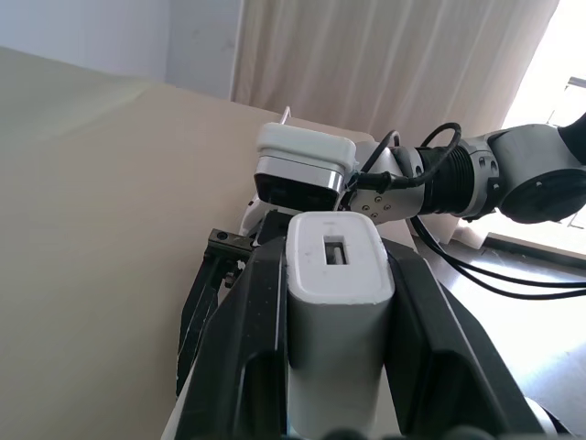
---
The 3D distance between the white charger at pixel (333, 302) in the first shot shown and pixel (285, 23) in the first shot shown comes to 153.8 cm.
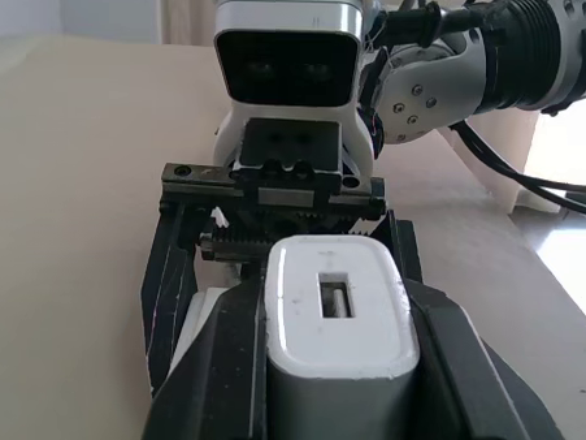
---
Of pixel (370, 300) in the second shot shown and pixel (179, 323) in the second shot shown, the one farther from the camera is pixel (179, 323) in the second shot shown.
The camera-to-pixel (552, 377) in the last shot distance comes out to 19.0 cm.
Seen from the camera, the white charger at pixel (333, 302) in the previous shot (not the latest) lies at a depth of 6.8 cm.
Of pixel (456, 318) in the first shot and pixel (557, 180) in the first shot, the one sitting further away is pixel (557, 180) in the first shot.
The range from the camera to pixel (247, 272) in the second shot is 19.2 cm.
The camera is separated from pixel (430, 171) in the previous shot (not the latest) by 25.6 cm.
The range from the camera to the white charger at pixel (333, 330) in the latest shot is 7.4 cm.
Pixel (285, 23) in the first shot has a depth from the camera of 139.0 cm.
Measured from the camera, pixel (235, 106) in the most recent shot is 18.6 cm away.
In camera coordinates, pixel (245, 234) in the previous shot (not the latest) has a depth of 22.5 cm.
